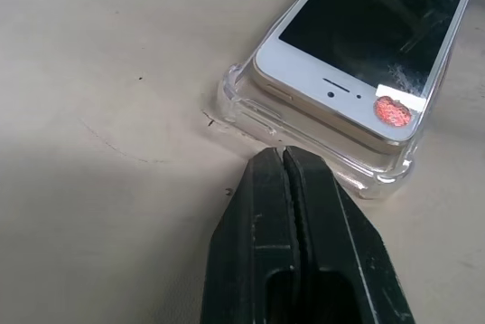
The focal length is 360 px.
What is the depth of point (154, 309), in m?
0.08
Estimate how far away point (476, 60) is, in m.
0.14
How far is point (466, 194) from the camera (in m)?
0.10
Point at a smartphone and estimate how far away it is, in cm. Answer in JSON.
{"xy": [357, 52], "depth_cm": 11.7}
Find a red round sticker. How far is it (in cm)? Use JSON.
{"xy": [391, 111], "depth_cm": 10.7}
